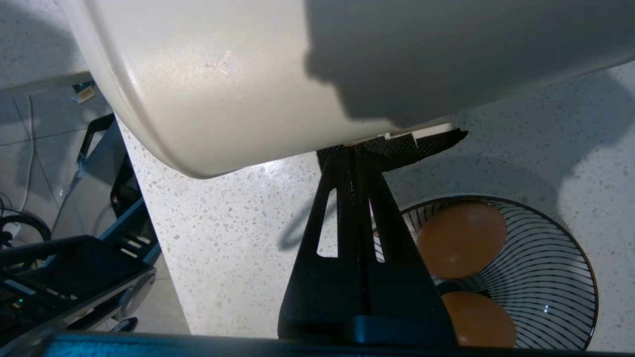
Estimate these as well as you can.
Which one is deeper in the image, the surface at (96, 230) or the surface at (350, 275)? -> My answer is the surface at (96, 230).
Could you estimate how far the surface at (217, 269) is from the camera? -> It's 25.8 cm away.
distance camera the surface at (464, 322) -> That's 20.8 cm.
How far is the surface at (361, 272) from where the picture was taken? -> 8.0 cm.
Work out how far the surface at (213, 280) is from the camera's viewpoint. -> Estimated at 26.0 cm.
